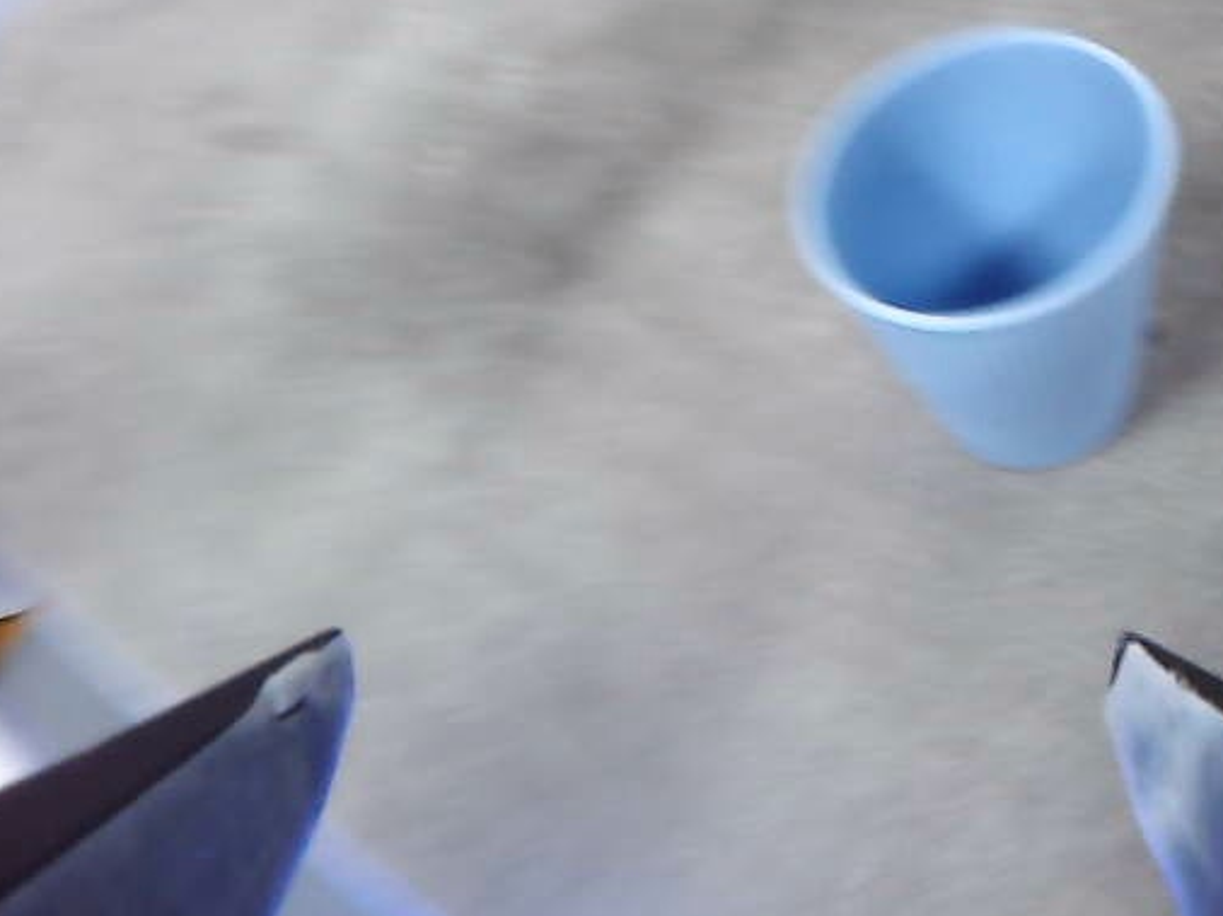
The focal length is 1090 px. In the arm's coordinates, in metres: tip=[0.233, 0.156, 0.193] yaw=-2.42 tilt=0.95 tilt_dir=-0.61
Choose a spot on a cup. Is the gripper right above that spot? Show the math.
Cup: pixel (984, 192)
Where the gripper would land: (958, 896)
Gap right in the image ≈ 0.035 m
Gap up in the image ≈ 0.173 m
Image right, in the arm's axes = (cos(yaw), sin(yaw)) = (cos(-2.42), sin(-2.42)) = (-0.751, -0.661)
Image up, in the arm's axes = (-sin(yaw), cos(yaw)) = (0.661, -0.751)
Move = gap right * image right + gap up * image up = 0.035 * (-0.751, -0.661) + 0.173 * (0.661, -0.751) = (0.088, -0.153) m
Goal = tip + move = (0.233, 0.156) + (0.088, -0.153) = (0.321, 0.003) m
Length of the move = sqrt(0.088^2 + (-0.153)^2) = 0.177 m
Lined up (within 0.02 m)? 0.177 >= 0.02, so no
